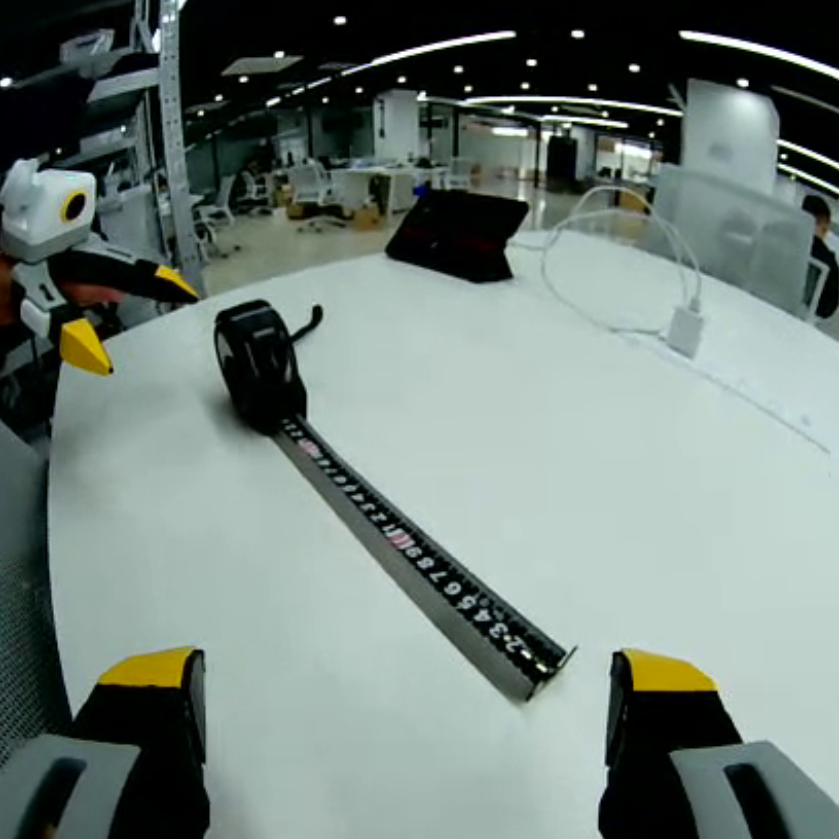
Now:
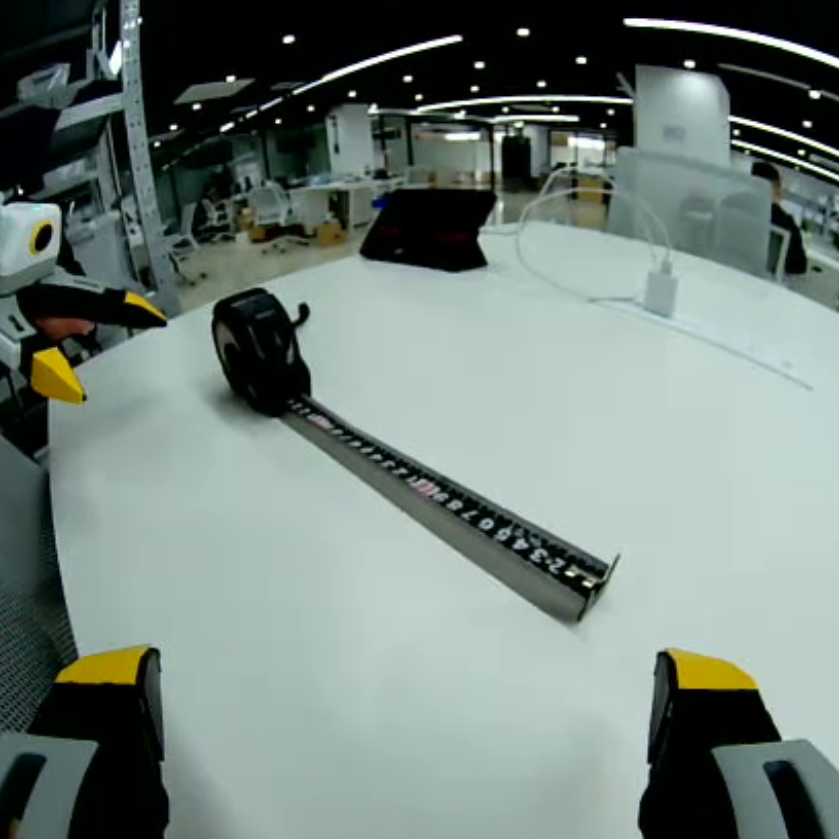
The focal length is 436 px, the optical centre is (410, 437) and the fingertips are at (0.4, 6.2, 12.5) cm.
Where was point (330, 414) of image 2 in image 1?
[320, 441]
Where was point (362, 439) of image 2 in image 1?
[348, 474]
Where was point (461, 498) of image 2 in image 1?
[433, 556]
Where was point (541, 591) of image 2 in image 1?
[495, 665]
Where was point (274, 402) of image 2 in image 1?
[267, 421]
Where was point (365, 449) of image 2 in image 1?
[348, 486]
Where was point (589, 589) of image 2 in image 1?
[541, 674]
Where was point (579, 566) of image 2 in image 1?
[535, 649]
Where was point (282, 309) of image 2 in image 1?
[283, 326]
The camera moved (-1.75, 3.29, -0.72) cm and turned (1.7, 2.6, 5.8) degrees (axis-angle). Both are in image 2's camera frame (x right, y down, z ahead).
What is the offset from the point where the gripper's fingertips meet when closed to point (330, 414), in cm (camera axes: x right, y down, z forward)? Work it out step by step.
Same point in image 1: (320, 441)
Lens distortion: small
Without the rotation = (320, 441) rotated by (-1.7, -2.6, -5.8) degrees = (301, 464)
Parallax in y = 464 − 414 = 50 px
Pixels from centre = 464 − 437 = 27 px
Depth = (focal length × move down − pixels from centre × move ahead) / parallax = (436 × 3.29 − 27 × (-0.72)) / 50 = (1434.44 − (-19.44)) / 50 = 1453.88 / 50 = 29.1 cm
Right of the camera = (x − centre x) × depth / focal length = (330 − 410) × 29.1 / 436 = -5.3 cm
Down from the camera = (y − centre y) × depth / focal length = (414 − 437) × 29.1 / 436 = -1.5 cm
Offset = (right, down, depth) − fingertips = (-5.3, -1.5, 29.1) − (0.4, 6.2, 12.5) = (-5.7, -7.7, 16.6) cm
Would closing now pinch that exact spot? no
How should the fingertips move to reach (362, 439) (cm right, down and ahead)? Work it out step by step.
Same point in image 1: (348, 474)
Lens distortion: small
Without the rotation = (348, 474) rotated by (-1.7, -2.6, -5.8) degrees = (332, 495)
Parallax in y = 495 − 439 = 56 px
Pixels from centre = 495 − 437 = 58 px
Depth = (focal length × move down − pixels from centre × move ahead) / parallax = (436 × 3.29 − 58 × (-0.72)) / 56 = (1434.44 − (-41.76)) / 56 = 1476.2 / 56 = 26.4 cm
Right of the camera = (x − centre x) × depth / focal length = (362 − 410) × 26.4 / 436 = -2.9 cm
Down from the camera = (y − centre y) × depth / focal length = (439 − 437) × 26.4 / 436 = 0.1 cm
Offset = (right, down, depth) − fingertips = (-2.9, 0.1, 26.4) − (0.4, 6.2, 12.5) = (-3.3, -6.1, 13.9) cm
Would closing now pinch that exact spot? no
